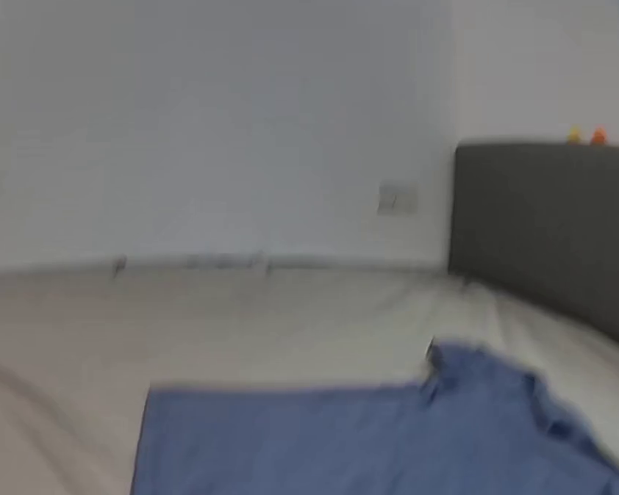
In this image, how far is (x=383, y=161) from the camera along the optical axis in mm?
1611

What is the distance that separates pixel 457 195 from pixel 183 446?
59.87 inches

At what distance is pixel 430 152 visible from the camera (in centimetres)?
166.5

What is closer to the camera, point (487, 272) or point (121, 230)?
point (121, 230)

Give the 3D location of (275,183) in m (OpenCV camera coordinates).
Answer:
(-0.112, -0.227, 1.496)

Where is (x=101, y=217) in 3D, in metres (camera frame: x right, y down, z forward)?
(-0.692, -0.129, 1.319)

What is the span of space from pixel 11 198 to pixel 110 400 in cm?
111.8

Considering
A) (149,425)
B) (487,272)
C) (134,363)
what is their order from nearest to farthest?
(149,425)
(134,363)
(487,272)

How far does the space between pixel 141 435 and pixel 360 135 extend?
1374 millimetres

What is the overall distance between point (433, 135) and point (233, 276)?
1.00 metres

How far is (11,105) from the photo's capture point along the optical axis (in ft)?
3.82

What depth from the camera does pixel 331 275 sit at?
4.484 ft

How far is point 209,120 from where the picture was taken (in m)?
1.40

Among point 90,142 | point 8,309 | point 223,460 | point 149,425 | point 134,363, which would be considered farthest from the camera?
point 90,142

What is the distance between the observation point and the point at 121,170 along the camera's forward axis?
132.3cm

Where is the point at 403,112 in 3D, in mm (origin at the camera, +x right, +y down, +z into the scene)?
(382, -523, 1611)

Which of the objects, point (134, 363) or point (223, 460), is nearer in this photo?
point (223, 460)

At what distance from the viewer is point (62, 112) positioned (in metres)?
1.23

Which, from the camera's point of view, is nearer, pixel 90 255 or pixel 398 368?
pixel 398 368

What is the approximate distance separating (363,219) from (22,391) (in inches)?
52.66

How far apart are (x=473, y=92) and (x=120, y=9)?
130.8 cm

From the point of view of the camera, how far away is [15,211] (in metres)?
1.21

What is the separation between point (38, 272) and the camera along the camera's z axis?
119.9cm
